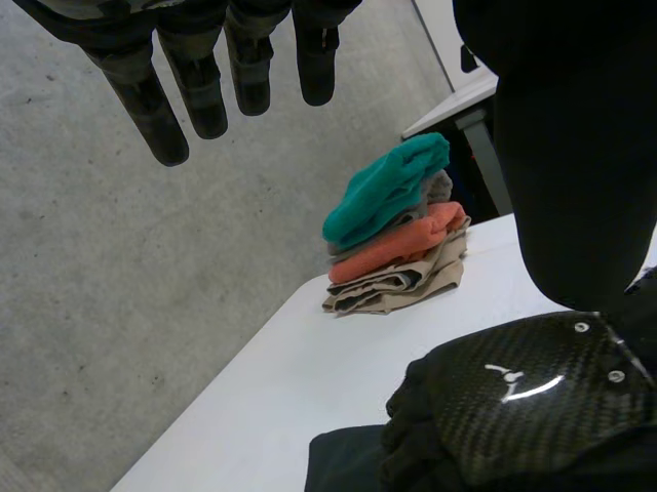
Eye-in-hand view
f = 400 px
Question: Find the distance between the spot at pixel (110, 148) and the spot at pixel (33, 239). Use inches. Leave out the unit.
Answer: 8.6

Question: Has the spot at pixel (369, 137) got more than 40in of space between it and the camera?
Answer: Yes.

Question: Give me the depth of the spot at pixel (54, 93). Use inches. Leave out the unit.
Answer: 26.6

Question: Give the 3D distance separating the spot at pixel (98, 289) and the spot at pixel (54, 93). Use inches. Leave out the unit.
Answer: 13.5

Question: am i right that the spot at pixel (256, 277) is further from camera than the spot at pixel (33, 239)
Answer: Yes.

